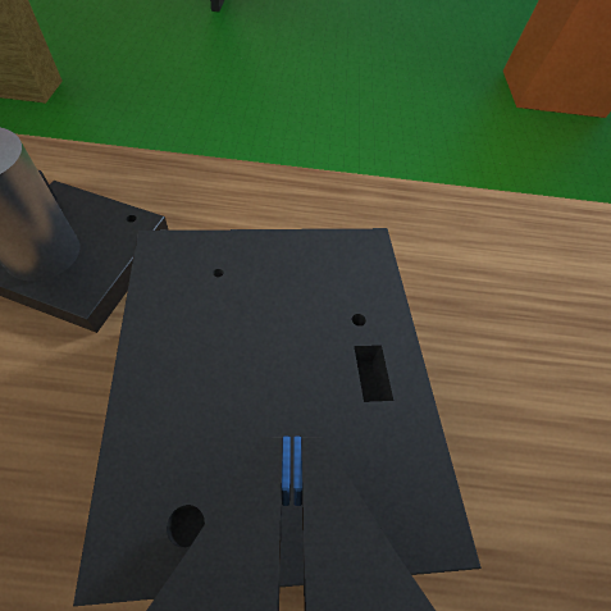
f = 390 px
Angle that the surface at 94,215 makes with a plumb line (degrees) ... 90
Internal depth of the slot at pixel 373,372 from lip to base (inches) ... 0.6
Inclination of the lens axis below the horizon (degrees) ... 57
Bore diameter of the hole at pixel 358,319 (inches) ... 0.2
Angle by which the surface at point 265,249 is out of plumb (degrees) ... 90
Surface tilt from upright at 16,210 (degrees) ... 0
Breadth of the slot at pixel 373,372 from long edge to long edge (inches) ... 0.4
